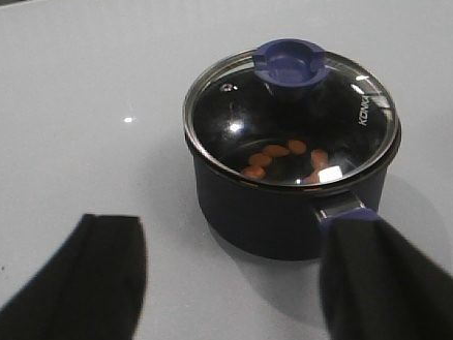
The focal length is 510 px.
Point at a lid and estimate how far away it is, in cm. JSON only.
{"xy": [297, 92], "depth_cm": 36.6}
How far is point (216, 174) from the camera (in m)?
0.364
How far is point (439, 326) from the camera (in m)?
0.077
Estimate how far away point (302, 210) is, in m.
0.358
